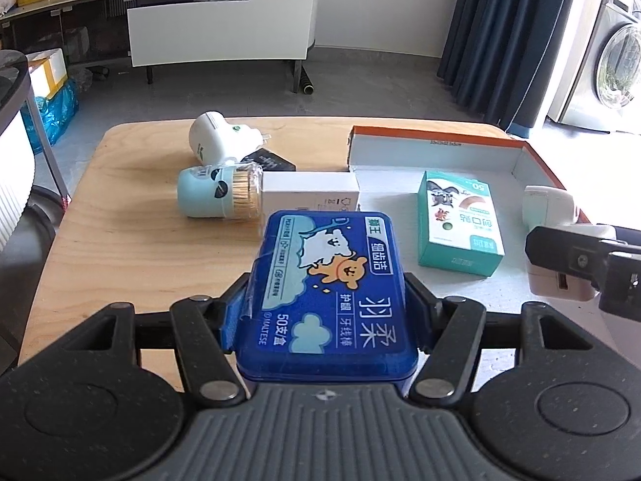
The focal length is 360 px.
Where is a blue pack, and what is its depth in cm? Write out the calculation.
Pixel: (323, 311)
Opposite edges: (244, 296), (404, 296)
Apparent span = 404 − 244 = 160 px
Actual span ≈ 5.3 cm
Depth = focal length × actual span / apparent span = 360 × 5.3 / 160 = 11.9 cm
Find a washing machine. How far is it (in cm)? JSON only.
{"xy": [603, 90], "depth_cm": 133.1}
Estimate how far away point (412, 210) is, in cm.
33.4
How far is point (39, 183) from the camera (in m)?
0.799
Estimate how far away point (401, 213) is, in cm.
33.1
